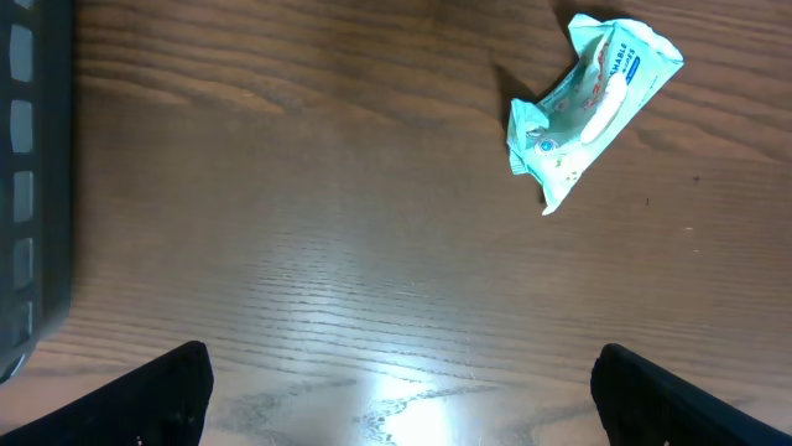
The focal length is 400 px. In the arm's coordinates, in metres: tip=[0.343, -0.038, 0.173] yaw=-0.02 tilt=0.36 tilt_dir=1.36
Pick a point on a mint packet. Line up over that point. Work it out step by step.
Mint packet: at (564, 128)
Going straight down, the gripper lands at: (379, 245)
Gap right in the picture ~ 0.108 m
Gap up in the picture ~ 0.076 m
Picture right, in the arm's axes = (cos(yaw), sin(yaw)) = (cos(-0.02), sin(-0.02)) = (1.000, -0.020)
Picture up, in the arm's axes = (-sin(yaw), cos(yaw)) = (0.020, 1.000)
Move = gap right * picture right + gap up * picture up = 0.108 * (1.000, -0.020) + 0.076 * (0.020, 1.000) = (0.110, 0.074) m
Goal = tip + move = (0.343, -0.038) + (0.110, 0.074) = (0.453, 0.036) m
Distance to move = sqrt(0.110**2 + 0.074**2) = 0.133 m
Already lined up (within 0.02 m)? 0.133 >= 0.02, so no
